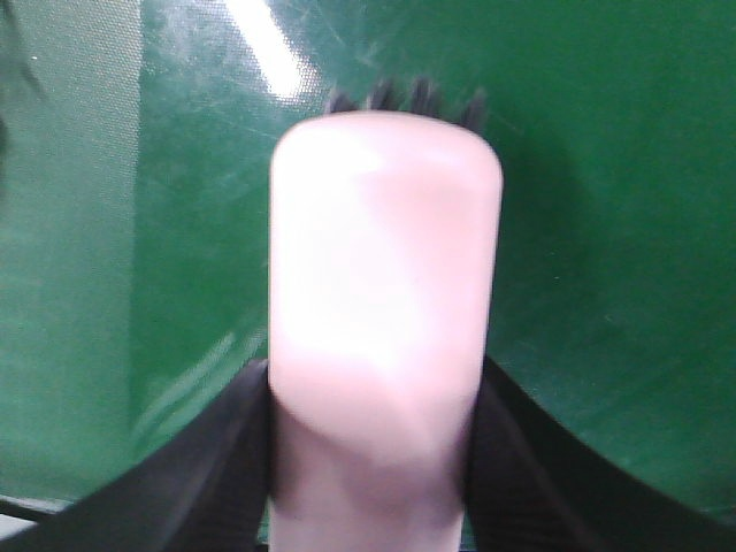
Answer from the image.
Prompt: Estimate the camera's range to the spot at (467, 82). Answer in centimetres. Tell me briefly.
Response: The camera sees the spot at (467, 82) at a depth of 19.2 cm.

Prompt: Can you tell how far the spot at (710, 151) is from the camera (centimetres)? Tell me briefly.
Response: Along the camera's viewing axis, the spot at (710, 151) is 19.1 cm out.

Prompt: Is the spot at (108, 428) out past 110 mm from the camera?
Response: yes

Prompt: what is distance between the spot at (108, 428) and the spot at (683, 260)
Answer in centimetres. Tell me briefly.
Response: The Euclidean distance from the spot at (108, 428) to the spot at (683, 260) measures 24.5 cm.

